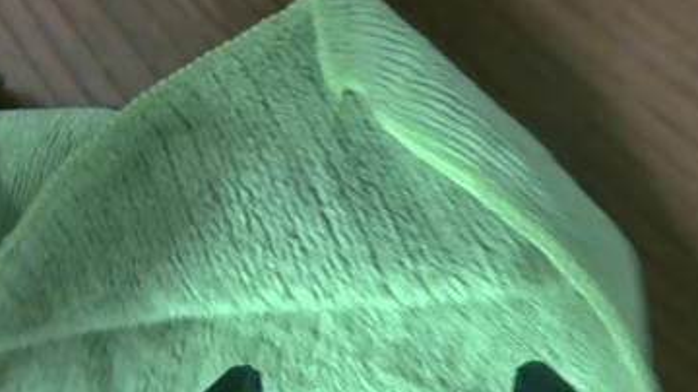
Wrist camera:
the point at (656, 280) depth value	5.8 in
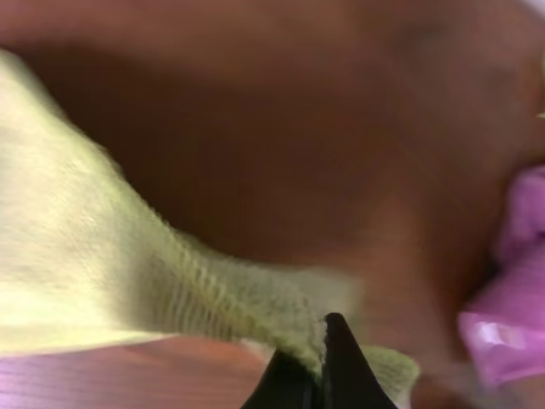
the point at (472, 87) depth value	12.1 in
